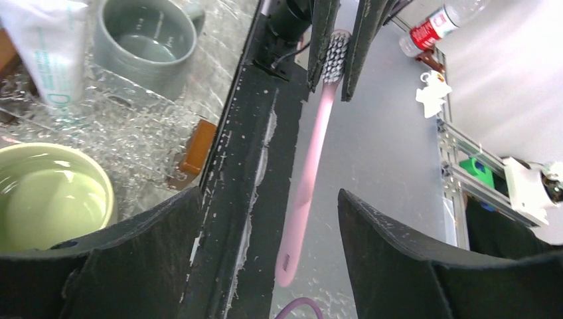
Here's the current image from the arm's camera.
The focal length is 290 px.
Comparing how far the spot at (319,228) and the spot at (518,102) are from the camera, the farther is the spot at (518,102).
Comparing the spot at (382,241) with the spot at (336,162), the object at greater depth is the spot at (336,162).
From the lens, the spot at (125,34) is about 347mm away.
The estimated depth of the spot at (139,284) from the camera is 84mm.
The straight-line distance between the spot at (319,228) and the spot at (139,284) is 358mm.
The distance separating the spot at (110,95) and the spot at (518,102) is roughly 1505mm.
